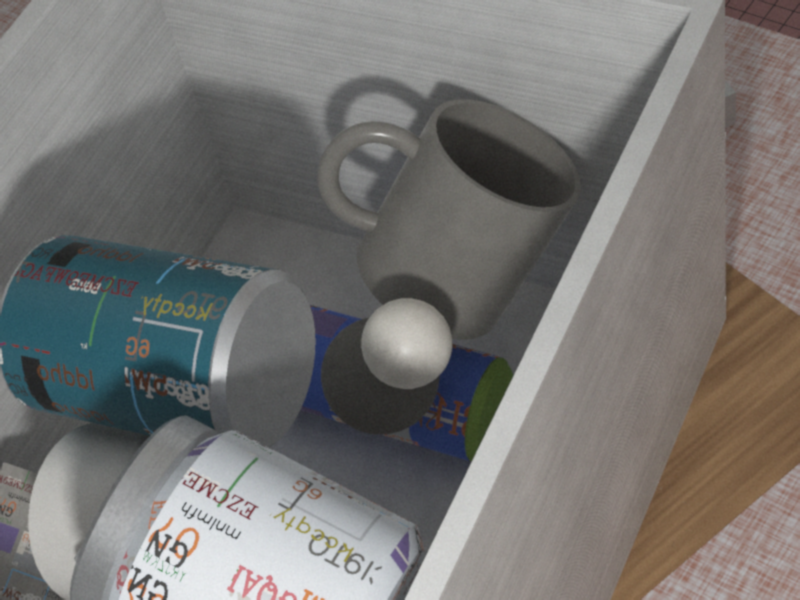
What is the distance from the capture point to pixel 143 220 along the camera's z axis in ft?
2.815

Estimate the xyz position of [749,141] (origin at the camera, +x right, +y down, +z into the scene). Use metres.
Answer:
(0.197, -0.089, 0.918)

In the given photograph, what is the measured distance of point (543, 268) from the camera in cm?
86.1

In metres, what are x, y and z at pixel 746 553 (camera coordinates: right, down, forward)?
(0.162, 0.118, 0.760)

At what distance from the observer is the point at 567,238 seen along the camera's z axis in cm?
83.1

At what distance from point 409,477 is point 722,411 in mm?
159

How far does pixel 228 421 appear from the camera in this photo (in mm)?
612

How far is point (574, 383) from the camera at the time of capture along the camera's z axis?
60.8cm

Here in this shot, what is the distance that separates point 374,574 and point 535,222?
0.242m

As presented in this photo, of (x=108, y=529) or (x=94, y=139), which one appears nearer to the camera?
(x=108, y=529)

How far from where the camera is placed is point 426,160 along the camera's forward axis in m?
0.726

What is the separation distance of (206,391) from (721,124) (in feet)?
0.889

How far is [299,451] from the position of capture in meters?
0.831

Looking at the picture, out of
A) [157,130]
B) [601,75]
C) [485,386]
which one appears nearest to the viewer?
[601,75]

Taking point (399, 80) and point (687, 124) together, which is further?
point (399, 80)

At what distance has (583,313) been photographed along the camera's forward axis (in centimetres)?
59.6

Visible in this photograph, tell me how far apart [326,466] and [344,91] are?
0.189 m
